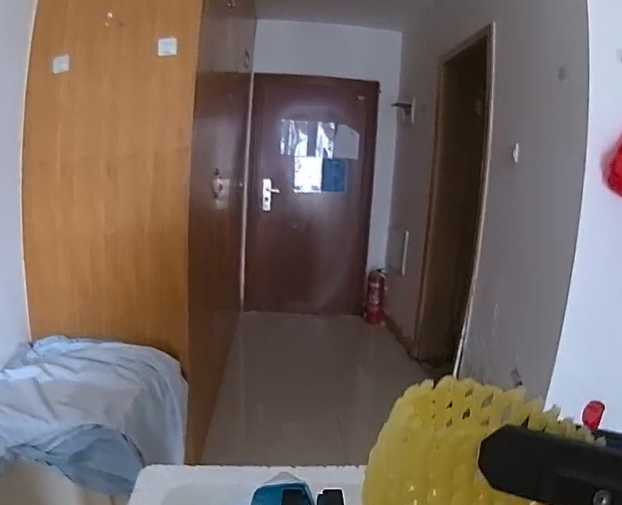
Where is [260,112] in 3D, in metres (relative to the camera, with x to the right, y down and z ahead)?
(-0.412, -1.186, 3.913)

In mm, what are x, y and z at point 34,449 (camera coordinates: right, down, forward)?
(-711, 459, 1002)

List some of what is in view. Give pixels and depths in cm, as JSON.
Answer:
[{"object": "white foam box", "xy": [181, 488], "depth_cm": 23.6}]

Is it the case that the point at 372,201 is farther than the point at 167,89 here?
Yes

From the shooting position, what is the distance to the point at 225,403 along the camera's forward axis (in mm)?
2315

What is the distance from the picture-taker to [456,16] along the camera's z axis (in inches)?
104.06

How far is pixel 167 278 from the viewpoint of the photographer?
4.964ft

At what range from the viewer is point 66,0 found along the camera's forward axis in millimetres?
1341

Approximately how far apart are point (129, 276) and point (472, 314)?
1.621 m

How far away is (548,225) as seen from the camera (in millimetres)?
1678

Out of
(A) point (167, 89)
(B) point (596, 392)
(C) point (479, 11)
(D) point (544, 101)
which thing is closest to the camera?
(A) point (167, 89)

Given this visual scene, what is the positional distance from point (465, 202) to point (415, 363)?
3.638 feet

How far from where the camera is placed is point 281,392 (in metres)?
2.508

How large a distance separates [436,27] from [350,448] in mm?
2762

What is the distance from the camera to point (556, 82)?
5.301ft

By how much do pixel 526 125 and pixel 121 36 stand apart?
156.8 centimetres

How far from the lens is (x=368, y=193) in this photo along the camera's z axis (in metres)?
4.065

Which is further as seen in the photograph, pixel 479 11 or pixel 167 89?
pixel 479 11
